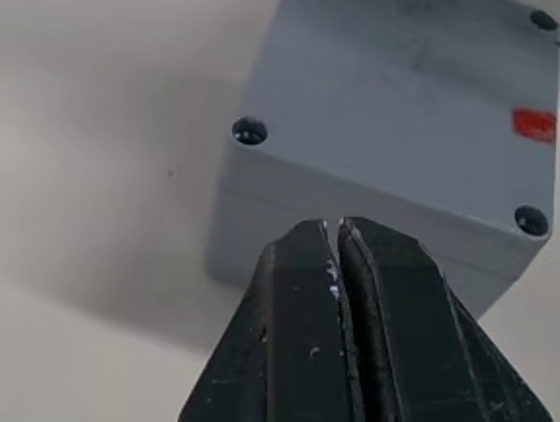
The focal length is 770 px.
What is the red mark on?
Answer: The red mark is on the top of the grey box.
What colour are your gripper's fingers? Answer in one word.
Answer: Black
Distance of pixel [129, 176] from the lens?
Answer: Estimated at 0.213 meters.
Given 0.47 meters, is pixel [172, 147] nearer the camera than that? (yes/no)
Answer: Yes.
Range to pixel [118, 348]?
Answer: It's 0.185 meters away.
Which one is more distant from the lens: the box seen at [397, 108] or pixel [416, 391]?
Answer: The box seen at [397, 108], it's more distant.
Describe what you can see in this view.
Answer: A grey box with round recessed holes near its corners and a red mark on top sits on a pale, plain surface. The black fingers of your gripper come up from the bottom of the view, with their tips close together in front of the box. A soft shadow falls on the surface to the left of the box.
